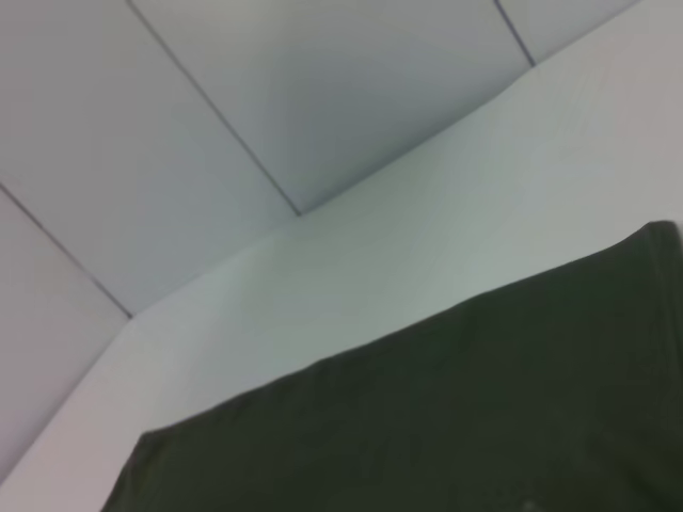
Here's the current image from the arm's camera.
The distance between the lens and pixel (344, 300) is 64.9 cm.
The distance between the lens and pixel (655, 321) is 34.9 cm.
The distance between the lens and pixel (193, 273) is 113.7 cm.
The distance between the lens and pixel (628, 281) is 39.1 cm.
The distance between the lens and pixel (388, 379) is 47.0 cm.
